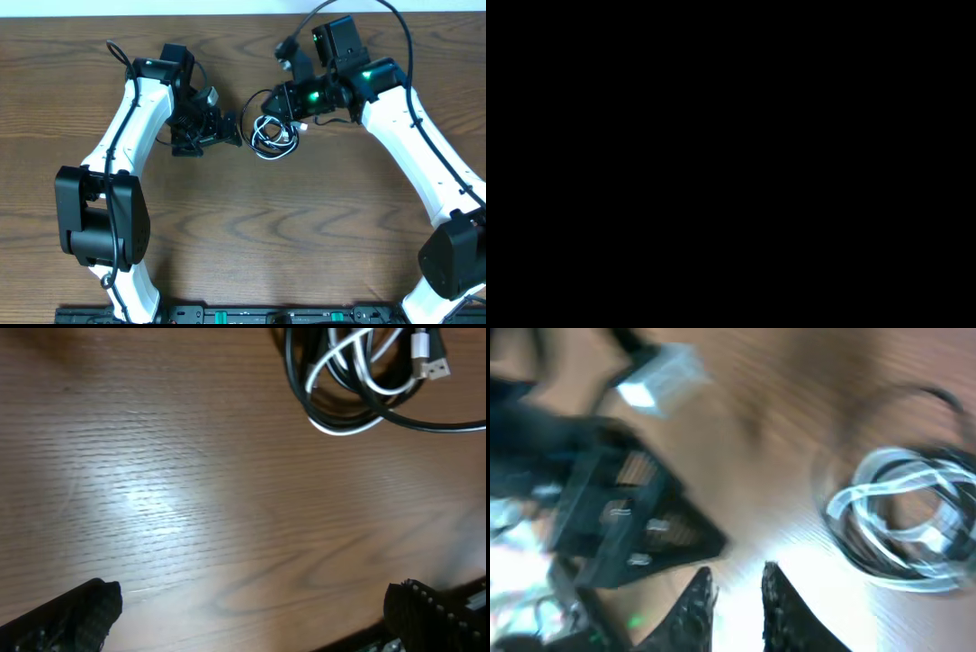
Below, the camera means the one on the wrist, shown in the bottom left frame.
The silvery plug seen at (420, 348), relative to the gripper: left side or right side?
right
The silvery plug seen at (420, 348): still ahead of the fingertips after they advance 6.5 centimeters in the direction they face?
Yes.
